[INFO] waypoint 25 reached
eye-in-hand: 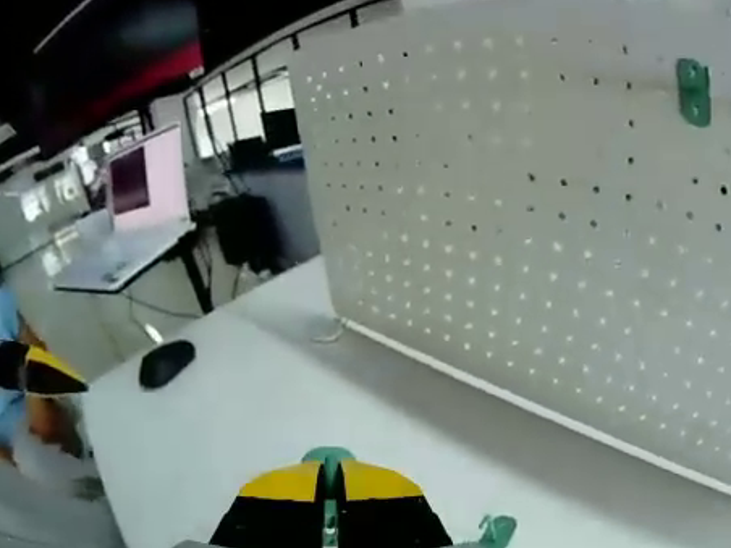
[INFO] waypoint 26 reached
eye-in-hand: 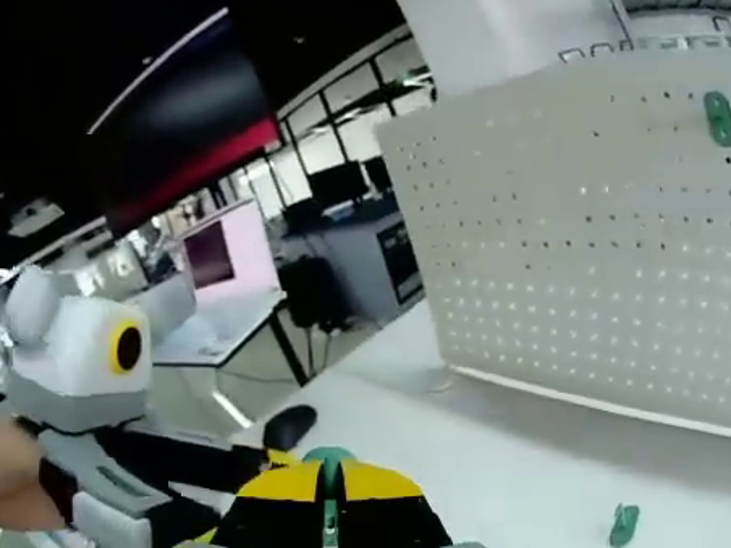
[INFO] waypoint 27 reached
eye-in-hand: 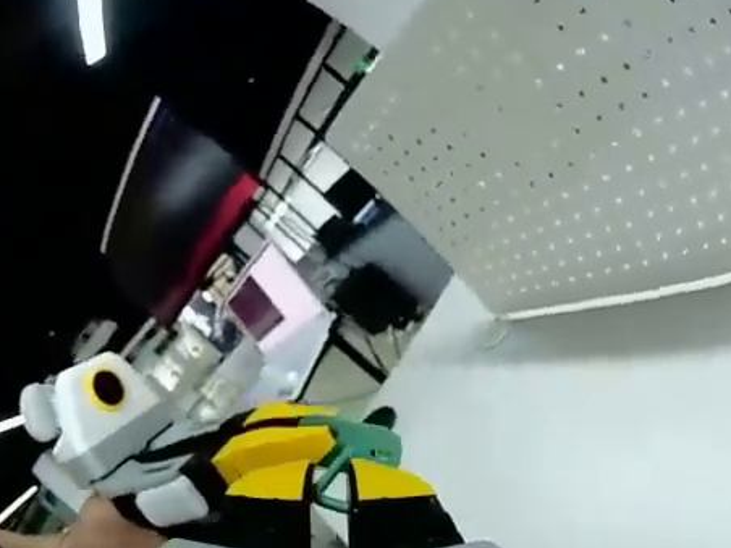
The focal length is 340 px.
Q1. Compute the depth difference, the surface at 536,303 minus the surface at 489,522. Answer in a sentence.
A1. Taking the surface at 489,522 as the reference, the surface at 536,303 is farther away by 18.2 cm.

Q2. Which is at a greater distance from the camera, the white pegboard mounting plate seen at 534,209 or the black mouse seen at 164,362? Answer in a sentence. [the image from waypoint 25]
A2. In terms of distance to the camera, between the white pegboard mounting plate seen at 534,209 and the black mouse seen at 164,362 the larger belongs to the black mouse.

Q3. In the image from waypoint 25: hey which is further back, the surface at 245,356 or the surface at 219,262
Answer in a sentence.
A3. Of the surface at 245,356 and the surface at 219,262, the more remote from the camera is the surface at 219,262.

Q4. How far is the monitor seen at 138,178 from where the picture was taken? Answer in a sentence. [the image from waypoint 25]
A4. In camera coordinates, the monitor seen at 138,178 has a depth of 69.2 cm.

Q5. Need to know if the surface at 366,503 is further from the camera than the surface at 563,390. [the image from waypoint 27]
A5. No

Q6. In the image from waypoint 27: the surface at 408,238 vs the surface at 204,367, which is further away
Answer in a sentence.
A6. Given the surface at 408,238 and the surface at 204,367, the farther one from the lens is the surface at 204,367.

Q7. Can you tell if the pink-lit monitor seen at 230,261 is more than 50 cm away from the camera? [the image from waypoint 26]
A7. Yes

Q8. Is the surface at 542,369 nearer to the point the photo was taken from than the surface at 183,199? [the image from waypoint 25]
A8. Yes

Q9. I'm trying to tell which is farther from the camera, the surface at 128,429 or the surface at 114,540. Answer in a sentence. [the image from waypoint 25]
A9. From the camera's viewpoint, the farther of the surface at 128,429 and the surface at 114,540 is the surface at 128,429.

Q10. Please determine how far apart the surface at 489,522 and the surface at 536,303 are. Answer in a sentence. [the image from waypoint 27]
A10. The direct distance between the surface at 489,522 and the surface at 536,303 works out to 28.9 cm.

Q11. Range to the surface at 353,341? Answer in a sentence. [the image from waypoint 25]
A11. The surface at 353,341 is at a depth of 45.6 cm.

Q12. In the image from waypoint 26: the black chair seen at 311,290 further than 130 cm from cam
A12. Yes

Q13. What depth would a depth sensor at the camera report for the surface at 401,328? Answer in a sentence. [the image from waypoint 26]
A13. The surface at 401,328 lies at roughly 70.2 cm from the camera.

